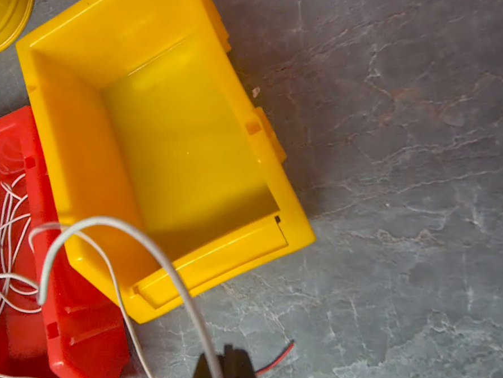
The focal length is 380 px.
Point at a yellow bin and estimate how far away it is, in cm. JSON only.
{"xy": [160, 146], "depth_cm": 28.5}
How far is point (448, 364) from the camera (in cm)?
21.1
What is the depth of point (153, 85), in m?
0.30
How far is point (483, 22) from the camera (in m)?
0.24
